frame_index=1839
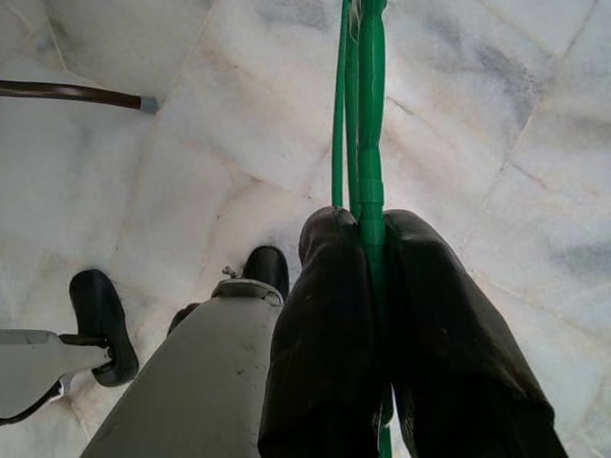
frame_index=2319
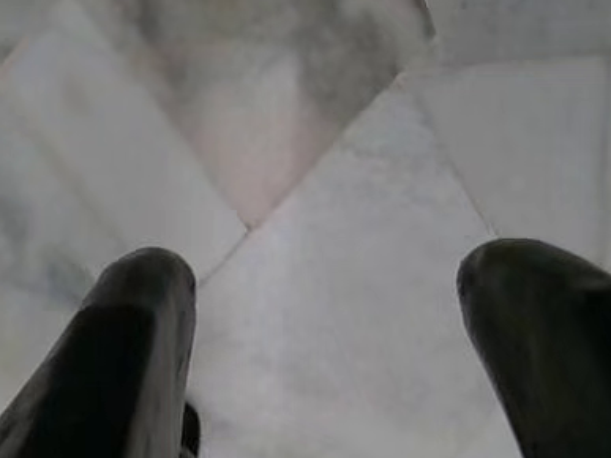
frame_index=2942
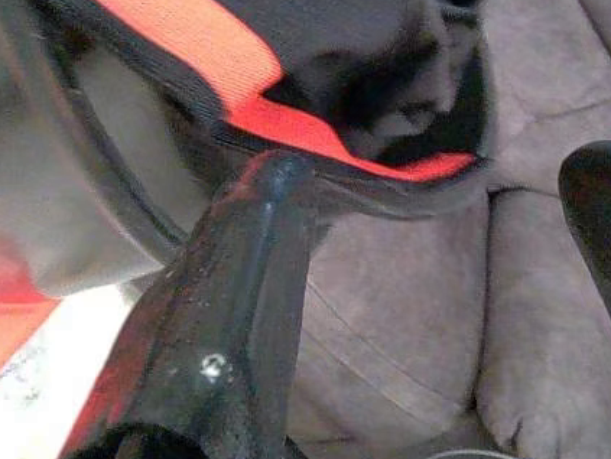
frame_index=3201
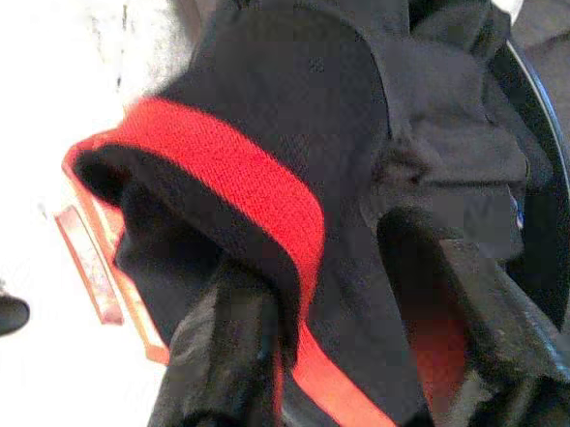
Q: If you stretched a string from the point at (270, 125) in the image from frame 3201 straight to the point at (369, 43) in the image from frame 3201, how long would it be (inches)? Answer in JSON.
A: {"estimate_in": 2.5}
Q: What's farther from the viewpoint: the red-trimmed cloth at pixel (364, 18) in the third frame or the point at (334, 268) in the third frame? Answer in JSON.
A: {"estimate": "point at (334, 268) in the third frame"}
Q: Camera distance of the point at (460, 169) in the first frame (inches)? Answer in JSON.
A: {"estimate_in": 25.2}
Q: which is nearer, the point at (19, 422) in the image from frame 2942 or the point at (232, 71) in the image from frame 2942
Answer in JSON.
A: {"estimate": "point at (232, 71) in the image from frame 2942"}
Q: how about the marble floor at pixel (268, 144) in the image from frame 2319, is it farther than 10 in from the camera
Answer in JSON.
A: {"estimate": true}
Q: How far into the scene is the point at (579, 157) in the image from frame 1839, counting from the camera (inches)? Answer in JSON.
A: {"estimate_in": 25.4}
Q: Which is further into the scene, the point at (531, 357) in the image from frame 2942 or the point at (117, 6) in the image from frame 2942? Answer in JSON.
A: {"estimate": "point at (531, 357) in the image from frame 2942"}
